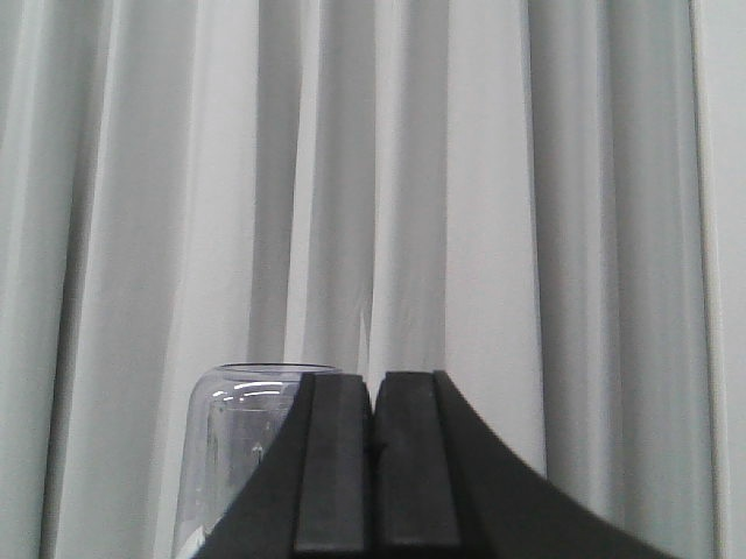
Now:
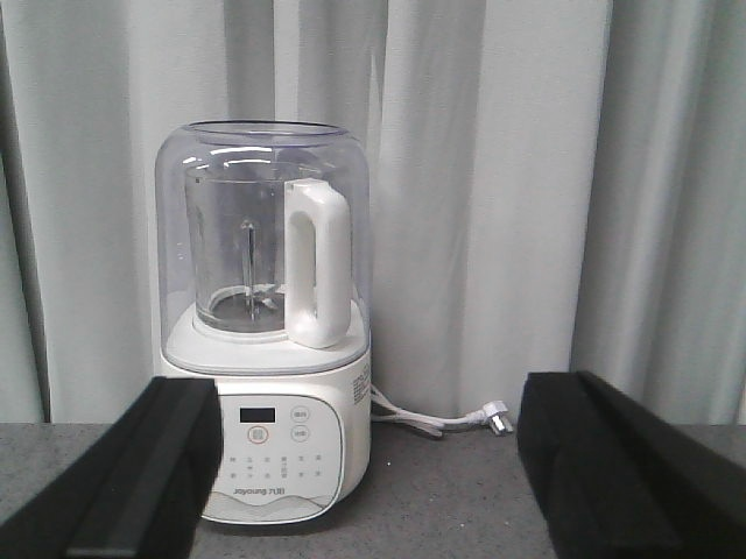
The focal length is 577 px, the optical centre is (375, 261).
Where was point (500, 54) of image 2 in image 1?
[458, 314]
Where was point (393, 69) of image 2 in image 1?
[376, 325]
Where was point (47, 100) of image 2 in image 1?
[105, 350]
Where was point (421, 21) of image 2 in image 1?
[397, 291]
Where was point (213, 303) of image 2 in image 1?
[216, 521]
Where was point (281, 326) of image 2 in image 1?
hidden
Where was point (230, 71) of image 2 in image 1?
[251, 327]
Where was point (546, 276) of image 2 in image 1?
hidden
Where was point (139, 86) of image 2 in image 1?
[179, 339]
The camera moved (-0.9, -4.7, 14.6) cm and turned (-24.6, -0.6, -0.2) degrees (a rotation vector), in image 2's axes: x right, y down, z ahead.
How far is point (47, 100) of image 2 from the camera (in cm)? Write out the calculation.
In image 1: (105, 350)
Lens distortion: small
Corrected for the turn = (105, 350) rotated by (24.6, 0.6, 0.2) degrees = (105, 97)
Shift in x = 105 - 47 = 58 px
Pixels from centre = 105 - 375 = -270 px
Depth = (focal length * move right - pixels from centre * move ahead) / shift = (577 * (-0.9) - (-270) * 14.6) / 58 = (-519.3 - (-3942)) / 58 = 3422.7 / 58 = 59.0 cm
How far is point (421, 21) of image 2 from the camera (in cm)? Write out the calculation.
In image 1: (397, 291)
Lens distortion: small
Corrected for the turn = (397, 291) rotated by (24.6, 0.6, 0.2) degrees = (405, 32)
Shift in x = 405 - 421 = -16 px
Pixels from centre = 405 - 375 = 30 px
Depth = (focal length * move right - pixels from centre * move ahead) / shift = (577 * (-0.9) - 30 * 14.6) / (-16) = (-519.3 - 438) / (-16) = -957.3 / (-16) = 59.8 cm
